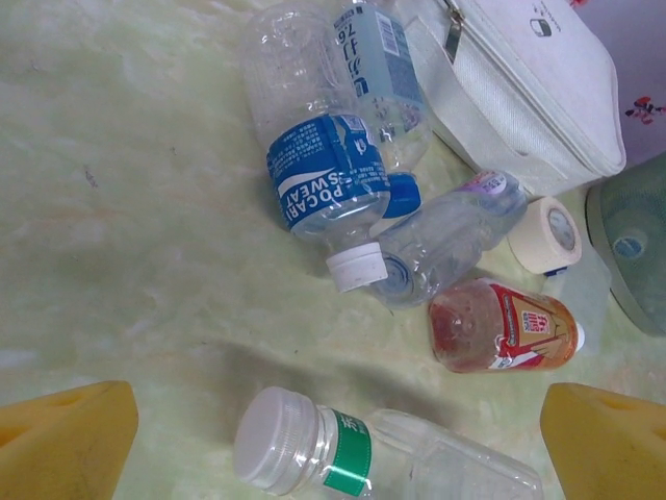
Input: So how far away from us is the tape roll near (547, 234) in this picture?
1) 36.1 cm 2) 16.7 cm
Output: 1) 36.1 cm
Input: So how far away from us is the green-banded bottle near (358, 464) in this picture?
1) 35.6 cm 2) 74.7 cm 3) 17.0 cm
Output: 3) 17.0 cm
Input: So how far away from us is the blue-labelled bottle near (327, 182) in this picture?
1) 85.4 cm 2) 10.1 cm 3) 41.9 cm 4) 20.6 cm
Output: 4) 20.6 cm
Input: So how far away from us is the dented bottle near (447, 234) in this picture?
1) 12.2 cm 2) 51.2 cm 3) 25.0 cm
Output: 3) 25.0 cm
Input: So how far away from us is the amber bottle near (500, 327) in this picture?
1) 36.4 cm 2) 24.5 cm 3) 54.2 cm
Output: 2) 24.5 cm
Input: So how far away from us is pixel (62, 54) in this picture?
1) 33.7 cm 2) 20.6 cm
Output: 2) 20.6 cm
